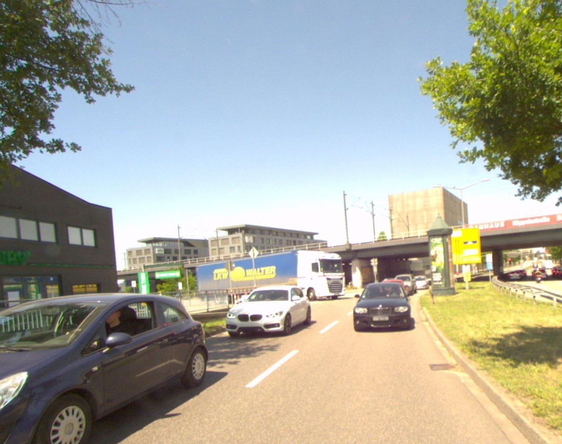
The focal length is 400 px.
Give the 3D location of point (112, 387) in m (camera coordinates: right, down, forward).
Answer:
(-1.69, 1.74, 4.36)

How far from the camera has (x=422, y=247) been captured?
178 ft

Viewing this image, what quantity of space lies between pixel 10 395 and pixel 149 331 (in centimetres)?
195

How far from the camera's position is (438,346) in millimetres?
8491

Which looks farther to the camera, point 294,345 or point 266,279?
point 266,279

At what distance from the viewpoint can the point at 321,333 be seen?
12.0 metres

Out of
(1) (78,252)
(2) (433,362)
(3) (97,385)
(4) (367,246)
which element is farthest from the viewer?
(4) (367,246)

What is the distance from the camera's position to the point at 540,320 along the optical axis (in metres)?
10.8

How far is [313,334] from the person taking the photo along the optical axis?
12.2 metres

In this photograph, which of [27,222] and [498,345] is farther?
[27,222]

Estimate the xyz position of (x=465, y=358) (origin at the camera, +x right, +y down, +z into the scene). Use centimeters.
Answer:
(332, 242, 636)

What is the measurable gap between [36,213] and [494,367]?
2417 cm

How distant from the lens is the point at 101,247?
28533mm

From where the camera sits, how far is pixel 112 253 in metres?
29.5

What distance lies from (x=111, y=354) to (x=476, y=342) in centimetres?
693

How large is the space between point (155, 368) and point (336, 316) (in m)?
13.0

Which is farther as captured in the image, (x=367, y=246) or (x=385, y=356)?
(x=367, y=246)

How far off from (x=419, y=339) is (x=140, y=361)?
7.28m

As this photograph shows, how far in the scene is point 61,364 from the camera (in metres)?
4.02

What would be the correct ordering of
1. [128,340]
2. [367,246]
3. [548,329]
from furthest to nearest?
[367,246] > [548,329] > [128,340]

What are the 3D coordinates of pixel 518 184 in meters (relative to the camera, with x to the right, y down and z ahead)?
(3.53, -0.61, 5.39)

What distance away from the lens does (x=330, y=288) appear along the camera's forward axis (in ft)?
95.9

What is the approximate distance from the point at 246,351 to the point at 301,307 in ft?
11.7
